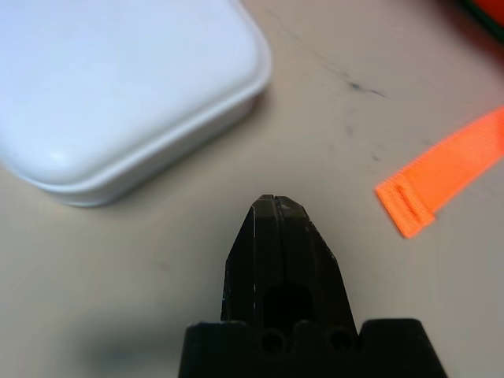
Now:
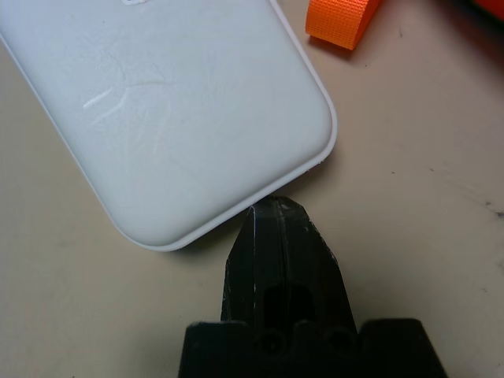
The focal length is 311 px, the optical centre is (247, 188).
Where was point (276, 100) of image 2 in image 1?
out of view
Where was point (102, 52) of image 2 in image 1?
out of view
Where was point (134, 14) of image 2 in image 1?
out of view
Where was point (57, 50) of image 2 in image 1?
out of view
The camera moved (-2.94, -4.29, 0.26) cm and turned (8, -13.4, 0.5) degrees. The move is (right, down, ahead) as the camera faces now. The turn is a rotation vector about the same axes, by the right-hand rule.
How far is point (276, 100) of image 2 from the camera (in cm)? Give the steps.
Match in image 1: out of view, so can't triangulate
Estimated depth ≈ 12.7 cm
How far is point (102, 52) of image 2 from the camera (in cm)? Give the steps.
Match in image 1: out of view, so can't triangulate
Estimated depth ≈ 12.8 cm
